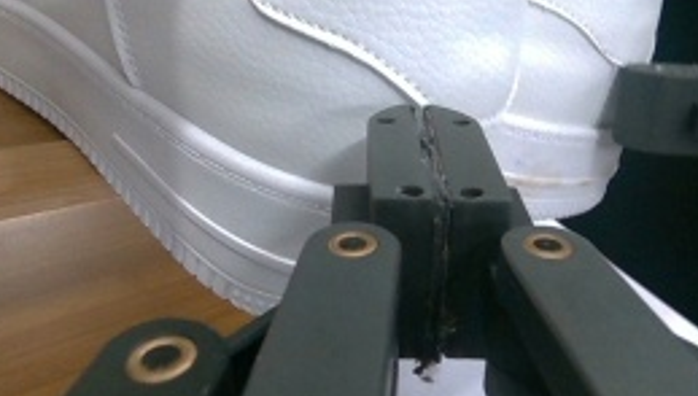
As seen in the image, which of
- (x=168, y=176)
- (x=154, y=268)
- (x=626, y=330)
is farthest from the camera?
(x=154, y=268)

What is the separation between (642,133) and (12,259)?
14.30 inches

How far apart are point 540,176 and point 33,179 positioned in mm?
148

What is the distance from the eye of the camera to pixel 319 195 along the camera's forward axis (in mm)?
134

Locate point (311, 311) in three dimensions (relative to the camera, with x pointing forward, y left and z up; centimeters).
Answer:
(6.5, 0.4, -1.2)

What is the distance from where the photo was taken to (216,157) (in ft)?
0.459

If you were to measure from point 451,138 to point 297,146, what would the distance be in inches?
1.49

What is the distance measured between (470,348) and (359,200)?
0.095 feet

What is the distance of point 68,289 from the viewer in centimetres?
36.6

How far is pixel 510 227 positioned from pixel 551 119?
9.2 cm

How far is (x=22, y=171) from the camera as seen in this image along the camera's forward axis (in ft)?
0.559

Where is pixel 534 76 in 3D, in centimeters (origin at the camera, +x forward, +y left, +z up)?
(16.0, -5.2, 3.4)

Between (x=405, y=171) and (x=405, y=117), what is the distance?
0.030 meters

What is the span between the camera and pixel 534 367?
0.071 meters

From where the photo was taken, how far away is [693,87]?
0.521 ft

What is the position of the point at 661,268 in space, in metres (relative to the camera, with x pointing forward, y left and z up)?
(1.148, -0.628, -0.141)

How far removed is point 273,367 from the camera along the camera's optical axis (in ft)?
0.188

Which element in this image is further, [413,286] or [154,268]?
[154,268]

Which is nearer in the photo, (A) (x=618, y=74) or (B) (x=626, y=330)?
(B) (x=626, y=330)

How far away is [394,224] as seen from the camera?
8.7 cm

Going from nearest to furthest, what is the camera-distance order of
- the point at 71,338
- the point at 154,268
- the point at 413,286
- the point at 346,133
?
1. the point at 413,286
2. the point at 346,133
3. the point at 71,338
4. the point at 154,268

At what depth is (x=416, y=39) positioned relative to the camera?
5.00 inches
